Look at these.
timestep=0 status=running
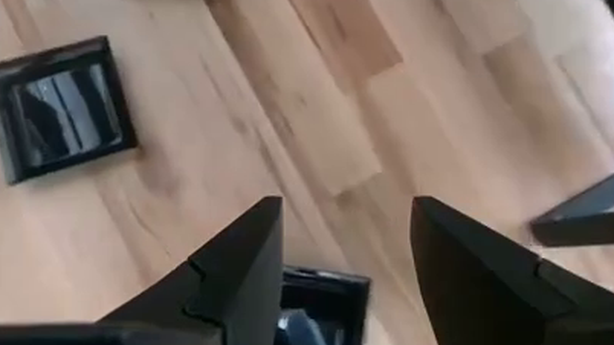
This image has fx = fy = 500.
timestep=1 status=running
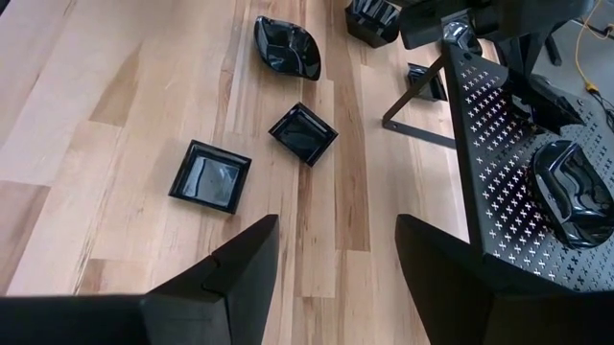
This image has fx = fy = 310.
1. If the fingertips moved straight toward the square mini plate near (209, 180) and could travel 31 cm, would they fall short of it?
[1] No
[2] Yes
1
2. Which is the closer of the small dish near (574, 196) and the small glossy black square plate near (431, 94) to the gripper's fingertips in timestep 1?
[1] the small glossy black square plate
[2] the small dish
2
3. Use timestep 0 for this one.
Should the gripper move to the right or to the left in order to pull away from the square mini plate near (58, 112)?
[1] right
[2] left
1
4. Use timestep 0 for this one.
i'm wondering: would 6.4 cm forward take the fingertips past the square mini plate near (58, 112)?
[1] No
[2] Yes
1
